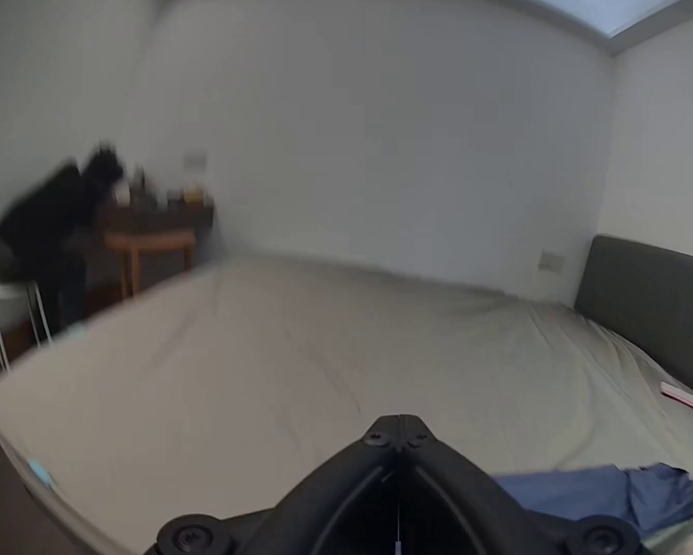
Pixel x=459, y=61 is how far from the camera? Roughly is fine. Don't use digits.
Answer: one hundred twenty-seven centimetres
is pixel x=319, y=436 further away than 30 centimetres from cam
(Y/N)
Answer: Y
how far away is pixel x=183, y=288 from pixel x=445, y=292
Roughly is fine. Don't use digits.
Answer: one hundred ten centimetres
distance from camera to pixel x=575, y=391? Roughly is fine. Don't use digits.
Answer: fifty-eight centimetres
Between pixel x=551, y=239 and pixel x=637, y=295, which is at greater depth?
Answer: pixel x=551, y=239
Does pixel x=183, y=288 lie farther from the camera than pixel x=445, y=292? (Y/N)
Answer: N
